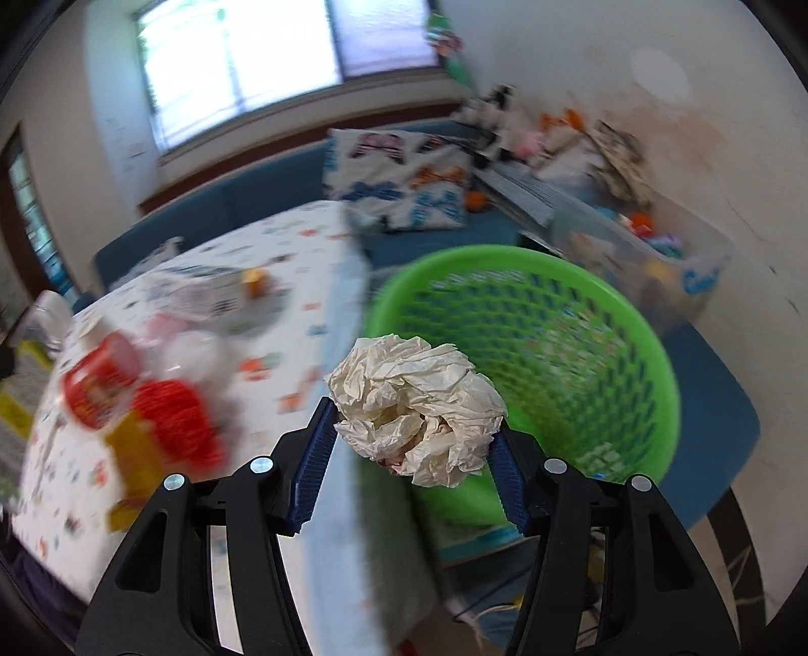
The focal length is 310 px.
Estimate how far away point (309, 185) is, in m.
1.172
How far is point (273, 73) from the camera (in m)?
1.361
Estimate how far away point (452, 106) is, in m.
1.327
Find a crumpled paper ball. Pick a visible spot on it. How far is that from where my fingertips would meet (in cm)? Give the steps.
Where the fingertips would meet: pixel (409, 411), depth ≈ 12.9 cm
Crumpled paper ball: pixel (417, 404), depth ≈ 10.0 cm
Ahead = object depth − fingertip depth = 10.0 − 12.9 = -2.9 cm
Right of the fingertips ≈ 0.2 cm
Down from the fingertips ≈ -1.1 cm
Straight-line distance = √(ahead² + right² + down²) = √((-2.9)² + 0.2² + (-1.1)²) = 3.1 cm
